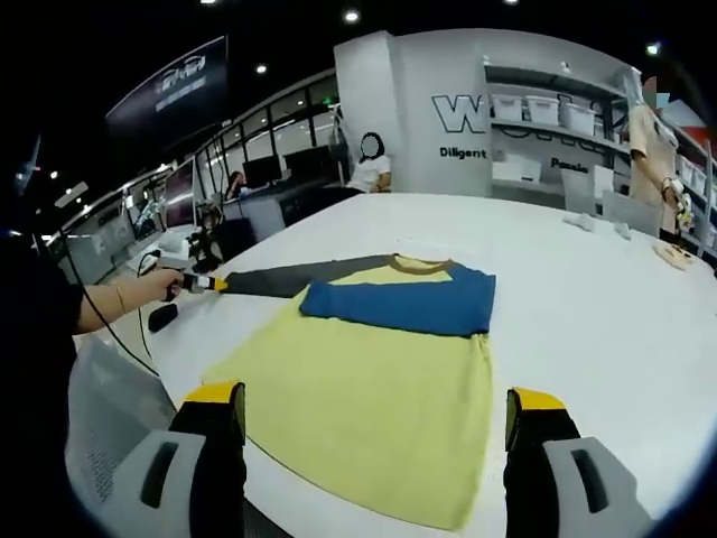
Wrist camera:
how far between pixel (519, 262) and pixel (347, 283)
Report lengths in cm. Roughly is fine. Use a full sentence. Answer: The estimated distance from pixel (347, 283) to pixel (519, 262) is 37 cm.
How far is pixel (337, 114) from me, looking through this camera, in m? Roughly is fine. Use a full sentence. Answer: The estimated depth of pixel (337, 114) from the camera is 2.22 m.
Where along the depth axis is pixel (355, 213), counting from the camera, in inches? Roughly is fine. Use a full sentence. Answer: Pixel (355, 213) lies at roughly 35 in from the camera.
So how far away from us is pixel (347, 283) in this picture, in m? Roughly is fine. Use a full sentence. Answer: The camera is separated from pixel (347, 283) by 0.45 m.
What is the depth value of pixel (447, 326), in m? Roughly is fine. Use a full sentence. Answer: The z-distance from the camera to pixel (447, 326) is 0.31 m.
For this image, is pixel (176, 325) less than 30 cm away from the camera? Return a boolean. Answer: False
